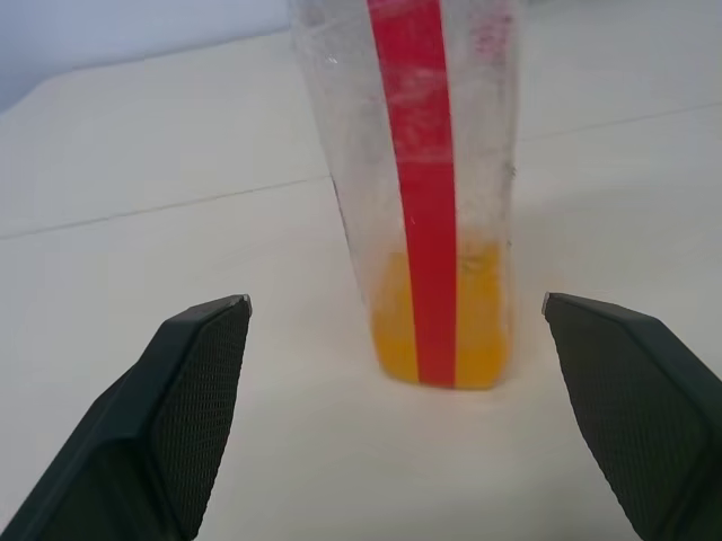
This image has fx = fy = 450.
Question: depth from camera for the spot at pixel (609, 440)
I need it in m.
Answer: 0.077 m.

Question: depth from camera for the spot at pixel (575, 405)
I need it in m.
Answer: 0.090 m.

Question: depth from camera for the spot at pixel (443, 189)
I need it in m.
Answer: 0.104 m.

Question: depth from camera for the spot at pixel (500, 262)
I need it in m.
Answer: 0.118 m.

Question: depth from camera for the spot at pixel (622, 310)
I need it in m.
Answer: 0.084 m.

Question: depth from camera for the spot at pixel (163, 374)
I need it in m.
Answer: 0.065 m.

